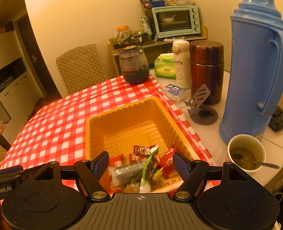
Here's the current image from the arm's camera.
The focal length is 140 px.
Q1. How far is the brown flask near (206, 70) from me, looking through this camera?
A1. 37.2 cm.

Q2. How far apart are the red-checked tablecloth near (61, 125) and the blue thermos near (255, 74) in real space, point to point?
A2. 63.3 cm.

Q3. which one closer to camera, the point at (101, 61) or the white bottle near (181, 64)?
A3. The white bottle near (181, 64).

